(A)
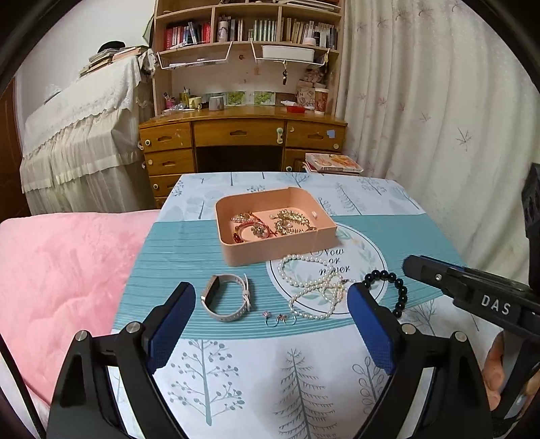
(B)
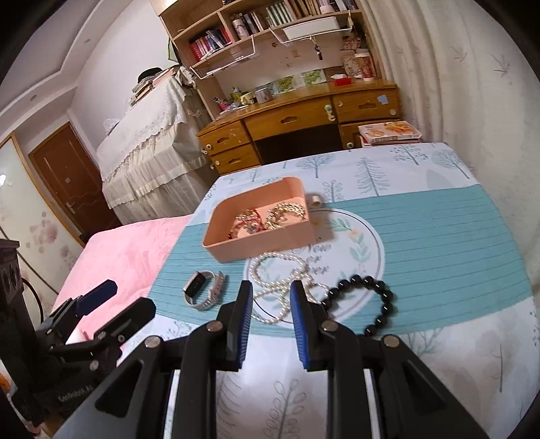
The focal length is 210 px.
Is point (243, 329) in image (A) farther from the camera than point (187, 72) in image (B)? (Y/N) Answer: N
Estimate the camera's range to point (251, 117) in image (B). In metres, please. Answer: around 0.99 m
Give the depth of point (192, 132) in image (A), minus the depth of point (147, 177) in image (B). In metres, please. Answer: -0.39 m
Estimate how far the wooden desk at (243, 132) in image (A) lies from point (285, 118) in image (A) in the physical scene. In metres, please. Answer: around 0.23 m
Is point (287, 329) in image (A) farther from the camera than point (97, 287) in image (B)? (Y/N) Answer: Y
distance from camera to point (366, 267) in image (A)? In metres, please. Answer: around 0.31 m
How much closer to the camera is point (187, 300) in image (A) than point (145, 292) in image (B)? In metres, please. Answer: 0.47 m
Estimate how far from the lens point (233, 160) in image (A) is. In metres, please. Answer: around 1.36 m
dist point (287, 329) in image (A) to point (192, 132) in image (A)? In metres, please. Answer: around 1.07 m
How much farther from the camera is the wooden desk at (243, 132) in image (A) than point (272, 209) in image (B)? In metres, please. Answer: 0.63 m
